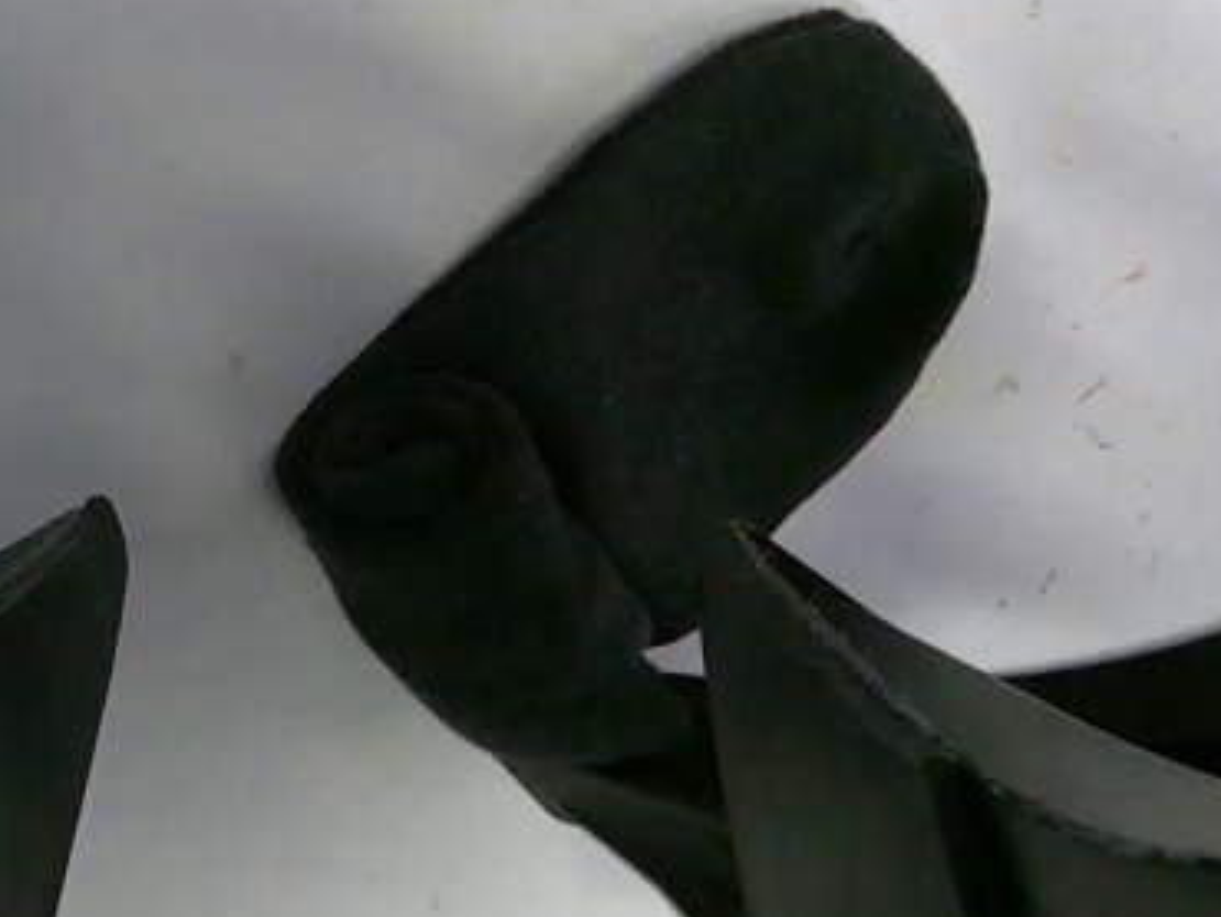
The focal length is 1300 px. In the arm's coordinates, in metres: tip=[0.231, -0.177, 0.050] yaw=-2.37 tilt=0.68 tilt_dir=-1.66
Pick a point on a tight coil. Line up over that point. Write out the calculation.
Tight coil: at (440, 512)
Spot straight below the gripper: (263, 400)
Error right in the picture ≈ 0.017 m
Error up in the picture ≈ -0.014 m
Picture right, in the arm's axes = (cos(yaw), sin(yaw)) = (cos(-2.37), sin(-2.37)) = (-0.717, -0.697)
Picture up, in the arm's axes = (-sin(yaw), cos(yaw)) = (0.697, -0.717)
Move = error right × picture right + error up × picture up = 0.017 × (-0.717, -0.697) + (-0.014) × (0.697, -0.717) = (-0.022, -0.002) m
Goal = tip + move = (0.231, -0.177) + (-0.022, -0.002) = (0.209, -0.179) m
Length of the move = √((-0.022)² + (-0.002)²) = 0.022 m
Lined up before moving (within 0.02 m)? 0.022 ≥ 0.02, so no
